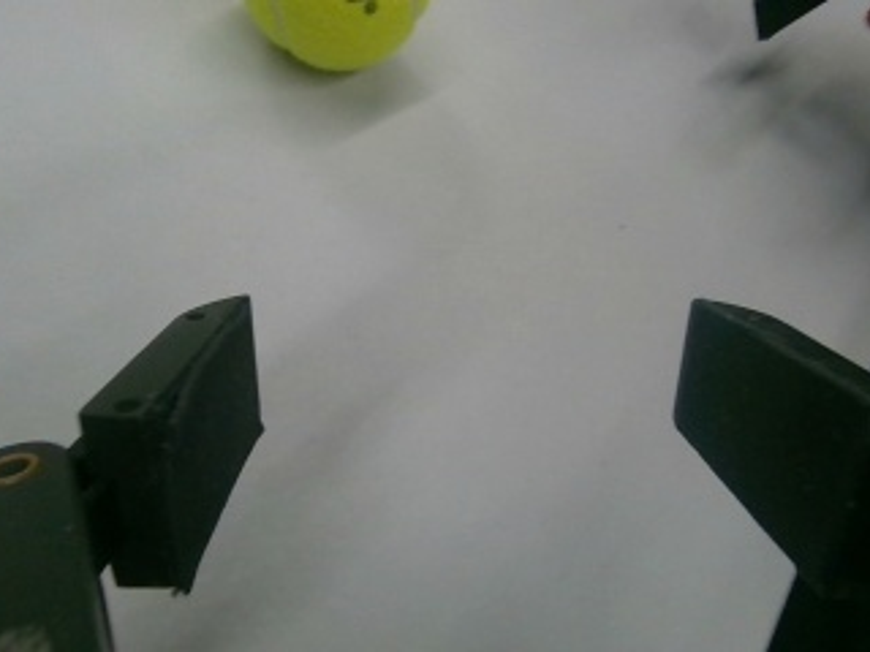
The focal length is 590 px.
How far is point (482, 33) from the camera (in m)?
0.26
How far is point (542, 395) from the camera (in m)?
0.19
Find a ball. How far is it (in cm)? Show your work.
Pixel: (335, 28)
Edges: (265, 36), (409, 36)
Apparent span = 409 - 265 = 144 px
Actual span ≈ 4.8 cm
Depth = focal length · actual span / apparent span = 590 · 4.8 / 144 = 19.7 cm
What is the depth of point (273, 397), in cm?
15.9
